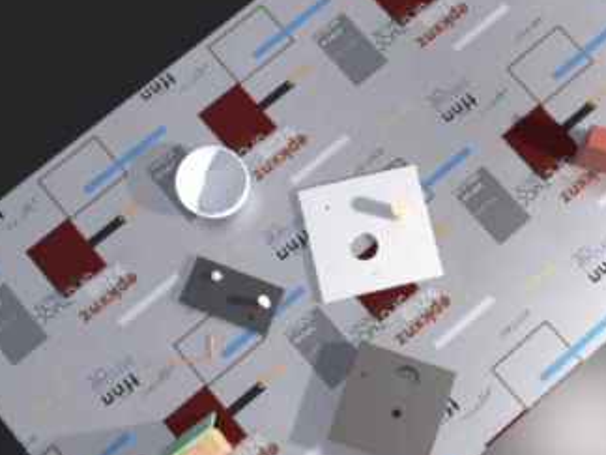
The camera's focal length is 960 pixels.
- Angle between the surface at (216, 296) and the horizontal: 0 deg
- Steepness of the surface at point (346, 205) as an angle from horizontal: 0 deg
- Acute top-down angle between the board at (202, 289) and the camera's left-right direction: 22 deg
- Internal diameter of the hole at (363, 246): 4 centimetres
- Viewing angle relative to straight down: 14 deg
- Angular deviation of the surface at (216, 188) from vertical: 90 deg
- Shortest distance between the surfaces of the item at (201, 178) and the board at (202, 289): 5 centimetres
